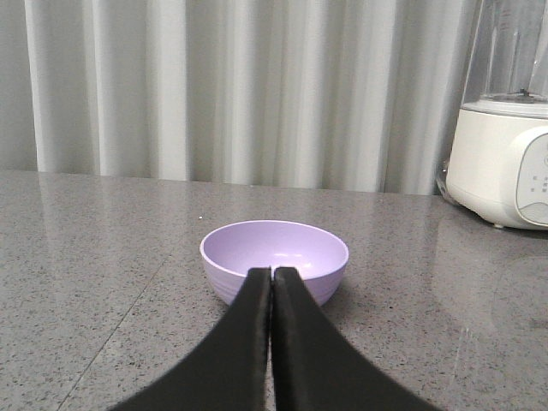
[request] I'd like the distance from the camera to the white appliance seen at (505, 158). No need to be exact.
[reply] The distance between the camera and the white appliance seen at (505, 158) comes out to 0.58m.
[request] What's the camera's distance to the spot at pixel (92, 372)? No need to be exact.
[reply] The camera depth at the spot at pixel (92, 372) is 0.30m.
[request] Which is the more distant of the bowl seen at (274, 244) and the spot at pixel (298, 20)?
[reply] Comparing how far the bowl seen at (274, 244) and the spot at pixel (298, 20) are from the camera, the farther is the spot at pixel (298, 20).
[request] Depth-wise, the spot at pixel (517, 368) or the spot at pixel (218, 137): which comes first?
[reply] Out of the spot at pixel (517, 368) and the spot at pixel (218, 137), closest to the camera is the spot at pixel (517, 368).
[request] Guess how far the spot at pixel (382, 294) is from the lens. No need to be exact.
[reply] The camera is separated from the spot at pixel (382, 294) by 0.42m.
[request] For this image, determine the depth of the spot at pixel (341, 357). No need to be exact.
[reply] The distance between the camera and the spot at pixel (341, 357) comes out to 0.07m.
